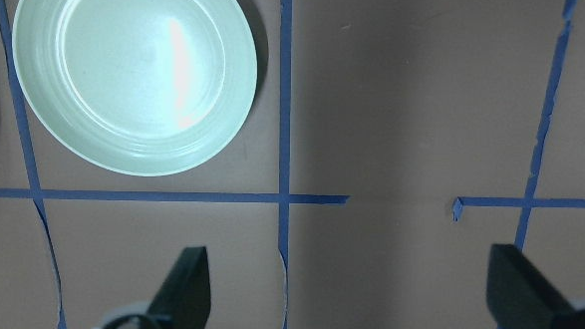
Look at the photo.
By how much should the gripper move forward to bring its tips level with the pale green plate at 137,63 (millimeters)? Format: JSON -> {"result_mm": 255}
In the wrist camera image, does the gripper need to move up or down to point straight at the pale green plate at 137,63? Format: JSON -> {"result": "up"}
